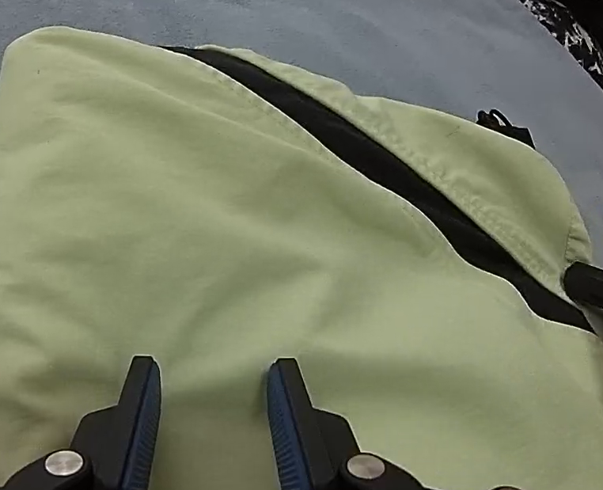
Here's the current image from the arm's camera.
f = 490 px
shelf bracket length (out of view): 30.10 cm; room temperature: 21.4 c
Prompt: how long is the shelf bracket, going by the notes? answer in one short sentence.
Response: the shelf bracket is 30.10 cm long.

Prompt: depth of the pale green garment at pixel (208, 222)
Response: 5.1 inches.

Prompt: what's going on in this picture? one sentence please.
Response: a gripper with two dark jaws is held over a piece of folded fabric lying on a greyish surface.

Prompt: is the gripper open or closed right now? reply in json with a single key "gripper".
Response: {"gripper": "open"}

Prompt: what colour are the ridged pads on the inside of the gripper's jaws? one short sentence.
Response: the ridged pads are blue.

